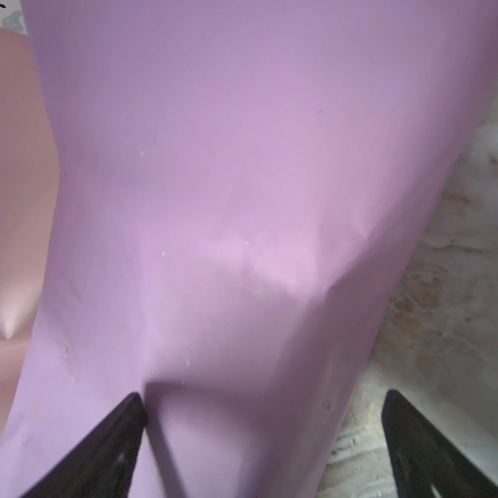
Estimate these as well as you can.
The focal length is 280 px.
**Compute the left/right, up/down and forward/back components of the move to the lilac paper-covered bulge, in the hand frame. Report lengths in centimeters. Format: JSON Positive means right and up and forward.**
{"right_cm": 0.1, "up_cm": 8.2, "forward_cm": -0.4}

